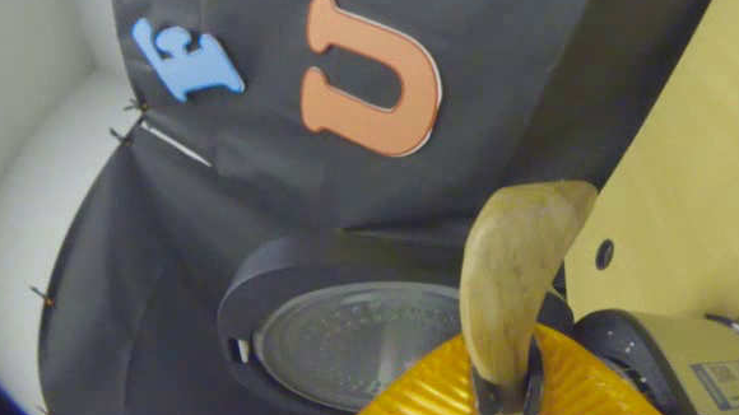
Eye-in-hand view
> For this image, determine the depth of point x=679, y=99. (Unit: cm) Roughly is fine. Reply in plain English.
In this image, the depth of point x=679, y=99 is roughly 45 centimetres.
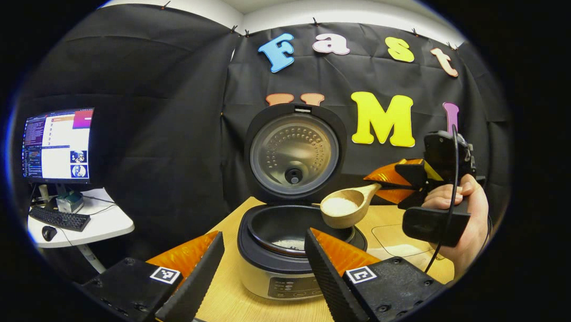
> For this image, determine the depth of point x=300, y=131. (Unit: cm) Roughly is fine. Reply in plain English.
In this image, the depth of point x=300, y=131 is roughly 35 centimetres.
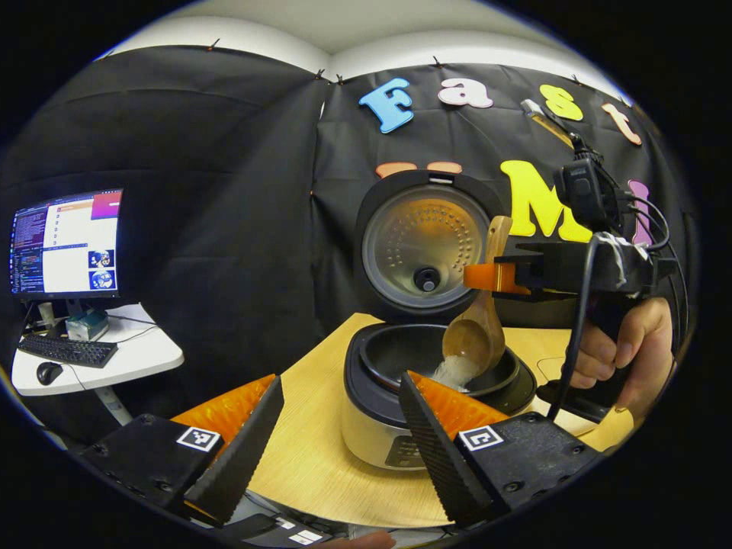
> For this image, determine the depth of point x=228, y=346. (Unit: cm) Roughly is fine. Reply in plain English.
In this image, the depth of point x=228, y=346 is roughly 80 centimetres.
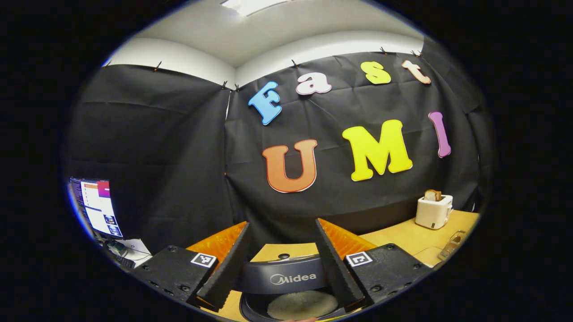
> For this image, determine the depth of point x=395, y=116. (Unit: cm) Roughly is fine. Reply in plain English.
In this image, the depth of point x=395, y=116 is roughly 56 centimetres.
